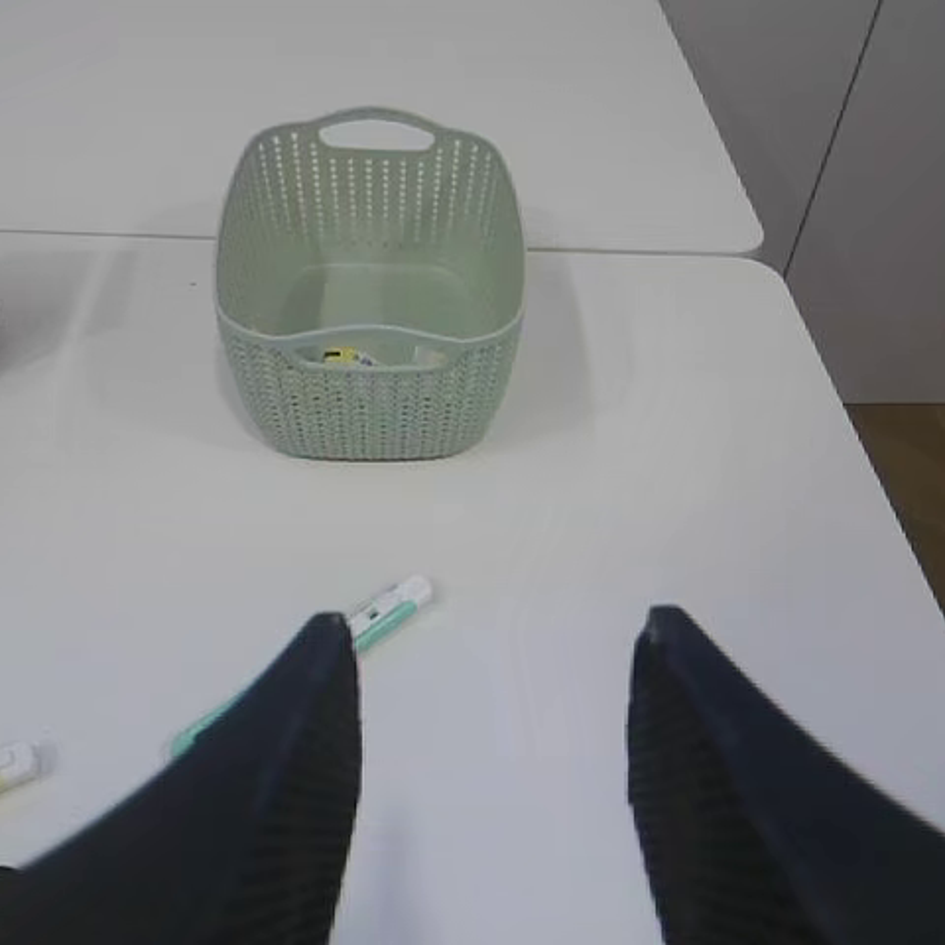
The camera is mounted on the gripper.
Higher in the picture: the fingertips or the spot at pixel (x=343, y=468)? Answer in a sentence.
In the picture, the spot at pixel (x=343, y=468) appears higher than the fingertips.
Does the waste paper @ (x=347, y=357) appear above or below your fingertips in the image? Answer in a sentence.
In the image, the waste paper @ (x=347, y=357) is above the fingertips.
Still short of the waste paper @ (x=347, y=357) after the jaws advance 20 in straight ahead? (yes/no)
No
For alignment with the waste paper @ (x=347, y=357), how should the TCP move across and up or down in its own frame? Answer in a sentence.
The in-plane displacement from the gripper axis to the waste paper @ (x=347, y=357) amounts to 0.059 m to the left and 0.075 m down.
